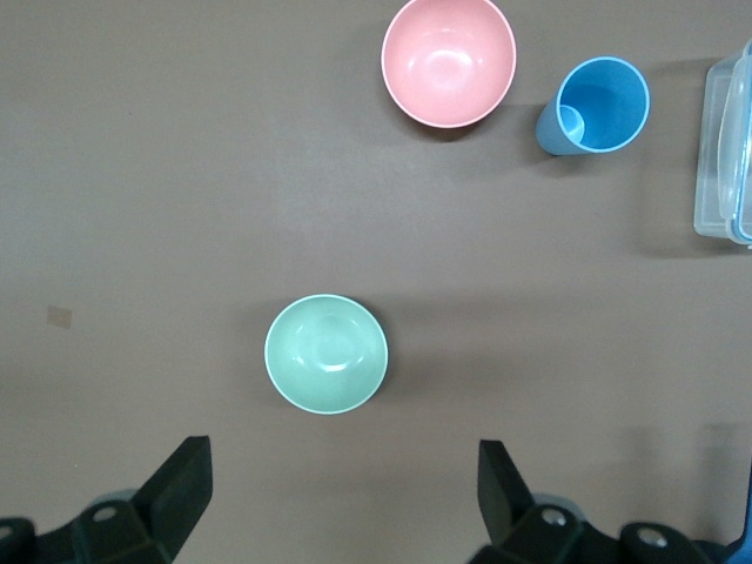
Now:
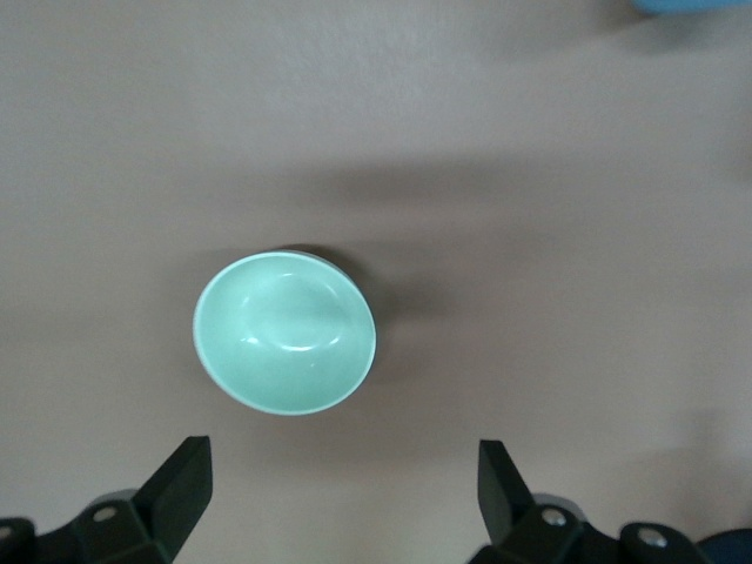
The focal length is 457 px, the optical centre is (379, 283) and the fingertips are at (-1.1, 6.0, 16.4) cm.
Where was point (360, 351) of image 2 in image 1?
[376, 369]
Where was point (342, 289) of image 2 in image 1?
[368, 326]
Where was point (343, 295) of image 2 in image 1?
[368, 331]
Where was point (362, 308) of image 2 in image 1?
[380, 340]
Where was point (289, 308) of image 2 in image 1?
[329, 338]
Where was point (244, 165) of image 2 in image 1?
[304, 242]
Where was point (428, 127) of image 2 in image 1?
[422, 219]
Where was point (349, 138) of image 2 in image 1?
[372, 226]
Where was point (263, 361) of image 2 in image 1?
[306, 375]
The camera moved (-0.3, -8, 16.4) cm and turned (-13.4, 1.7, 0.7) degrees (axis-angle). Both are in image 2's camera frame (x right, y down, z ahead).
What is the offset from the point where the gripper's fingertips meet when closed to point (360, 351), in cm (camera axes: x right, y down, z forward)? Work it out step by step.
Match in image 1: (376, 369)
Lens distortion: small
Corrected for the turn = (376, 369) rotated by (13.4, -1.7, -0.7) degrees = (363, 261)
Parallax in y = 261 - 351 = -90 px
Pixels from centre = 261 - 283 = -22 px
Depth = (focal length × move down - pixels from centre × move ahead) / parallax = (457 × (-8) - (-22) × 16.4) / (-90) = (-3656 - (-360.8)) / (-90) = -3295.2 / (-90) = 36.6 cm
Right of the camera = (x - centre x) × depth / focal length = (360 - 379) × 36.6 / 457 = -1.5 cm
Down from the camera = (y - centre y) × depth / focal length = (351 - 283) × 36.6 / 457 = 5.4 cm
From the fingertips = (right, down, depth) - fingertips = (-1.5, 5.4, 36.6) - (-1.1, 6.0, 16.4) = (-0.4, -0.6, 20.2) cm
Between the fingers? no
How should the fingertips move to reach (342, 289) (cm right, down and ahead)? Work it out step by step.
Match in image 1: (368, 326)
Lens distortion: small
Corrected for the turn = (368, 326) rotated by (13.4, -1.7, -0.7) degrees = (354, 219)
Parallax in y = 219 - 289 = -70 px
Pixels from centre = 219 - 283 = -64 px
Depth = (focal length × move down - pixels from centre × move ahead) / parallax = (457 × (-8) - (-64) × 16.4) / (-70) = (-3656 - (-1049.6)) / (-70) = -2606.4 / (-70) = 37.2 cm
Right of the camera = (x - centre x) × depth / focal length = (342 - 379) × 37.2 / 457 = -3.0 cm
Down from the camera = (y - centre y) × depth / focal length = (289 - 283) × 37.2 / 457 = 0.5 cm
From the fingertips = (right, down, depth) - fingertips = (-3.0, 0.5, 37.2) - (-1.1, 6.0, 16.4) = (-1.9, -5.5, 20.8) cm
Between the fingers? no
